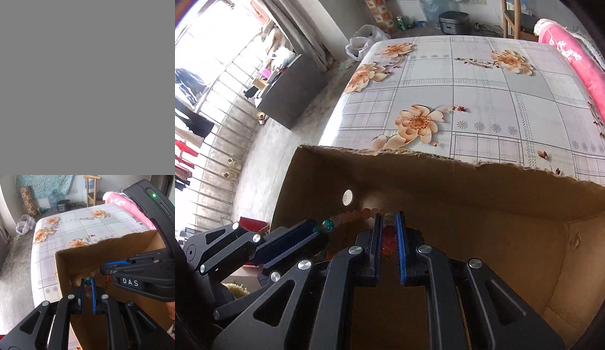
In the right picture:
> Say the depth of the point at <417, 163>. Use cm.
9.8 centimeters
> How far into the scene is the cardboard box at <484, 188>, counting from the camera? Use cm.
10.3 centimeters
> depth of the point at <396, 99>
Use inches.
10.2 inches
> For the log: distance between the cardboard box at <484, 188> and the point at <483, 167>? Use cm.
3.5 centimeters
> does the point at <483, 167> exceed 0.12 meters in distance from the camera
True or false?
false
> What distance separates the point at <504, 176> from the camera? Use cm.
7.6 centimeters
